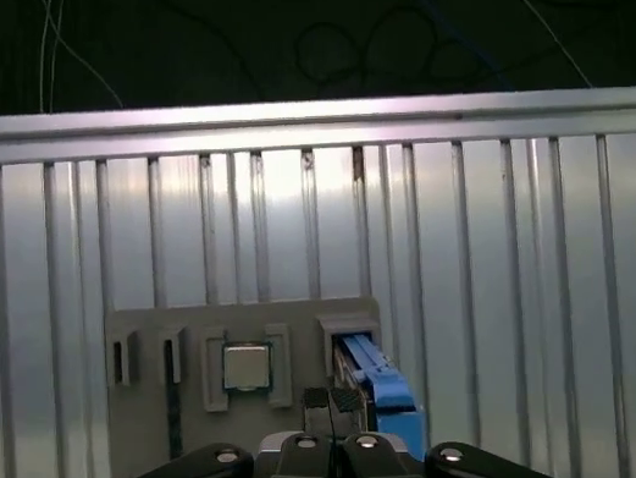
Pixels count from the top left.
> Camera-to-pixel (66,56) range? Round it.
Around 116 centimetres.
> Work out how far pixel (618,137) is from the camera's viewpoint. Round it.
Around 40 centimetres.
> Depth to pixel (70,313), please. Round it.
Around 36 centimetres.
